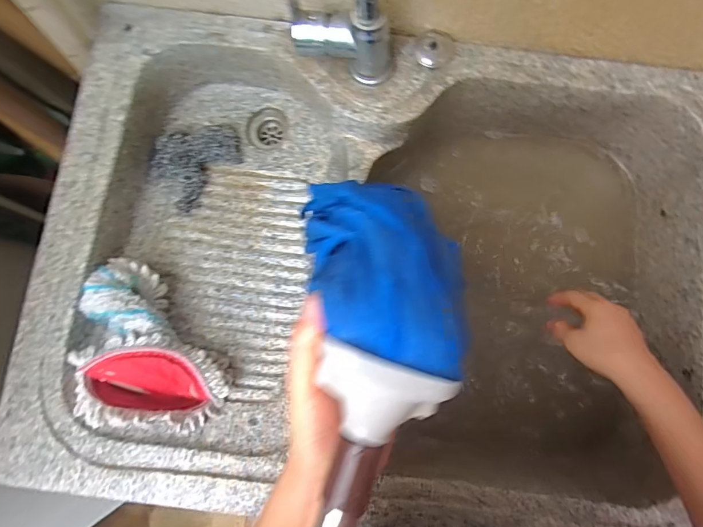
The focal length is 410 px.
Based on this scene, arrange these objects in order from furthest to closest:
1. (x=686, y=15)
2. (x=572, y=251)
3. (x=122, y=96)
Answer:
1. (x=572, y=251)
2. (x=122, y=96)
3. (x=686, y=15)

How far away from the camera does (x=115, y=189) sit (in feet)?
1.606

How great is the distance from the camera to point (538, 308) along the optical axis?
556 mm

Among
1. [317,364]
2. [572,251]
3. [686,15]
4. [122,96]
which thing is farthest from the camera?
[572,251]

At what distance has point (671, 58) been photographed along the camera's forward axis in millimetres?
438

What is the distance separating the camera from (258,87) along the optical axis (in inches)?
22.84

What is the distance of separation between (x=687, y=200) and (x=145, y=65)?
2.178 feet

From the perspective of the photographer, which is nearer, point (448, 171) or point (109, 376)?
point (109, 376)

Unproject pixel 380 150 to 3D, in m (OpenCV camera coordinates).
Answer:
(0.038, -0.140, 0.507)

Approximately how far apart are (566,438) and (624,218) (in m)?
0.319

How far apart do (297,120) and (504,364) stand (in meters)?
0.439

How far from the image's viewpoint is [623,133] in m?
0.529

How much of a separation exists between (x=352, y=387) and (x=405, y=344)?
4.1 centimetres

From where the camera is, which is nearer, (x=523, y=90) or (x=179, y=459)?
(x=179, y=459)

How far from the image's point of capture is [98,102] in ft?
1.595

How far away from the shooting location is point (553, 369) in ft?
1.760

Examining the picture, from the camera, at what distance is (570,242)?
0.560m

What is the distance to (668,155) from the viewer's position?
49.4cm

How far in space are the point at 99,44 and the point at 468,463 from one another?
0.681 m

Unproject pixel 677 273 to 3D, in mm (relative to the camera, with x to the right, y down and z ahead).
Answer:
(392, 12, 465)

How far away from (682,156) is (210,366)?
0.603 m

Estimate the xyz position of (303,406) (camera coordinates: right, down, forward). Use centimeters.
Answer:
(-2.9, 8.8, 25.1)

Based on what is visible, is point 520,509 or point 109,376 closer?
point 520,509
